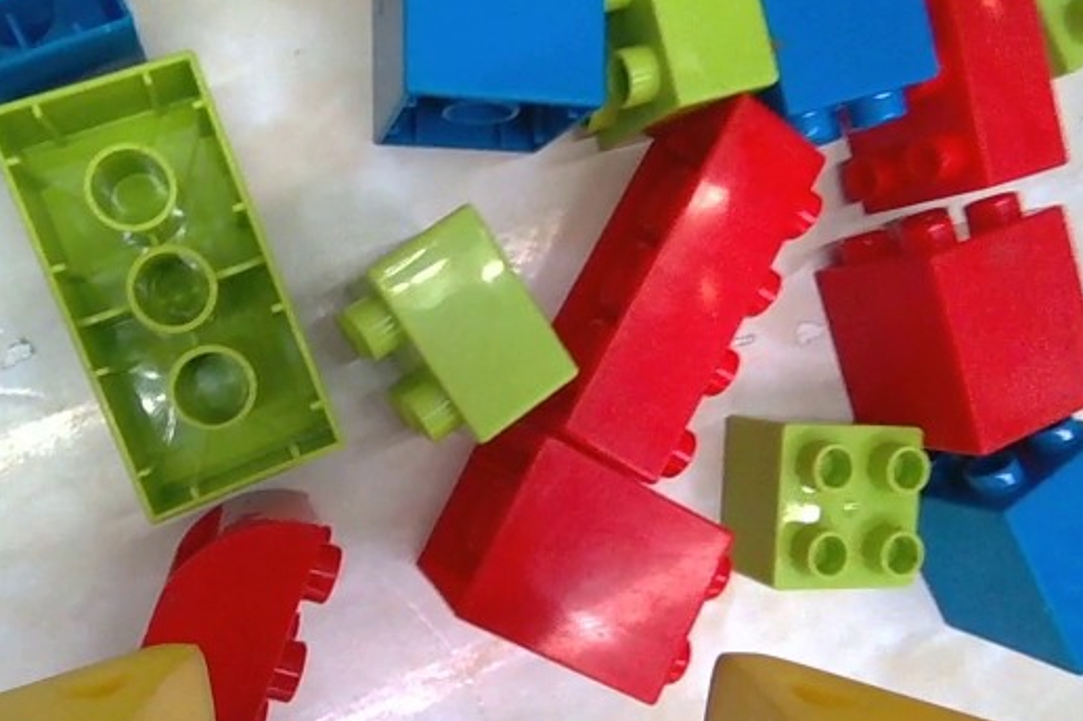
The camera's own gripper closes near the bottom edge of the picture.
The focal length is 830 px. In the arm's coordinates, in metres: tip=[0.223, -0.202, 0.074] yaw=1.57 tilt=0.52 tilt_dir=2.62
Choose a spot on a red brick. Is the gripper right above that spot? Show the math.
Red brick: at (248, 604)
Where the gripper would land: (367, 572)
Gap right in the picture ≈ -0.022 m
Gap up in the picture ≈ 0.003 m
Picture right, in the arm's axes = (cos(yaw), sin(yaw)) = (cos(1.57), sin(1.57)) = (0.001, 1.000)
Picture up, in the arm's axes = (-sin(yaw), cos(yaw)) = (-1.000, 0.001)
Move = gap right × picture right + gap up × picture up = -0.022 × (0.001, 1.000) + 0.003 × (-1.000, 0.001) = (-0.003, -0.022) m
Target = tip + move = (0.223, -0.202) + (-0.003, -0.022) = (0.220, -0.224) m
Length of the move = √((-0.003)² + (-0.022)²) = 0.022 m
Lined up (within 0.02 m)? 0.022 ≥ 0.02, so no
